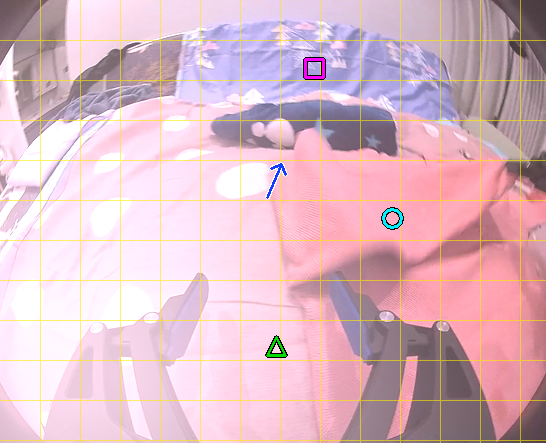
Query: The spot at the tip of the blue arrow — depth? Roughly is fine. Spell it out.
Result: Twenty-one centimetres
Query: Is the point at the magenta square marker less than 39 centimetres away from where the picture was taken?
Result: No
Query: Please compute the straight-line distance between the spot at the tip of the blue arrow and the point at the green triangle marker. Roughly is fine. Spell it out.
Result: Seventeen centimetres
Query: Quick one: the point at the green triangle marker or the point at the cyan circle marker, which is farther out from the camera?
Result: The point at the cyan circle marker
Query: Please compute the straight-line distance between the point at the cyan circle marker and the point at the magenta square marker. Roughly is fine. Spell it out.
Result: Eighty-seven centimetres
